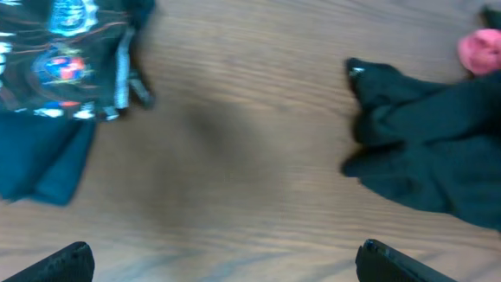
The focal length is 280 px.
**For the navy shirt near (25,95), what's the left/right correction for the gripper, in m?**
Left: 0.172 meters.

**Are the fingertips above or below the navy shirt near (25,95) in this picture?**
Below.

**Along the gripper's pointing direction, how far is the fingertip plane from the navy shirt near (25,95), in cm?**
Around 16.6 centimeters.

